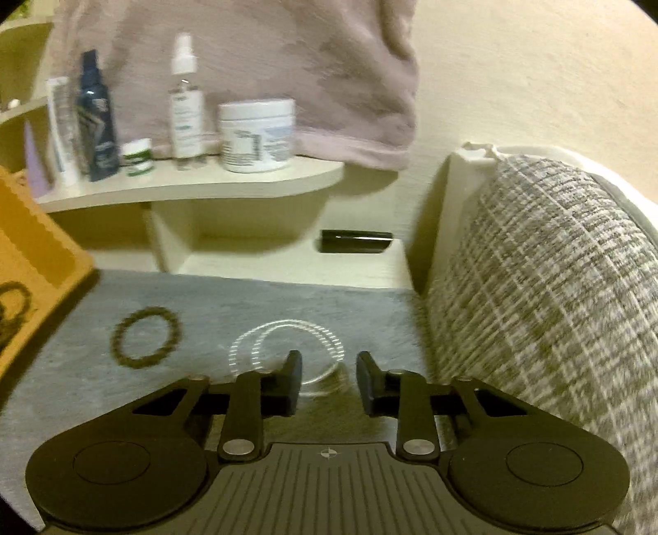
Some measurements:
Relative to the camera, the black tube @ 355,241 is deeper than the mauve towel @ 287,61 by 10.5 cm.
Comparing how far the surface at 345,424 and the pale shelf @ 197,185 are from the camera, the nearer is the surface at 345,424.
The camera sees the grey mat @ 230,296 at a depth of 25.6 cm.
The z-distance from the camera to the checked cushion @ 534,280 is 12.8 cm.
